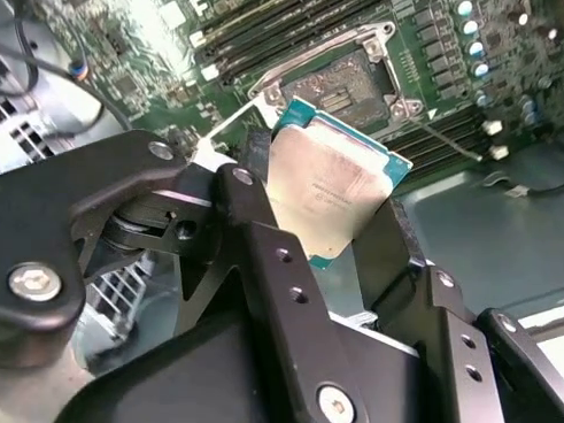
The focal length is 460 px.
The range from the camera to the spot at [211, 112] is 12.4 in.
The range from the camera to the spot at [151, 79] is 12.0 in.
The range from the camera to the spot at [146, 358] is 2.5 in.
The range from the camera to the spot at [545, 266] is 9.5 in.
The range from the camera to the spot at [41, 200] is 3.0 in.
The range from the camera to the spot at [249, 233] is 3.5 in.
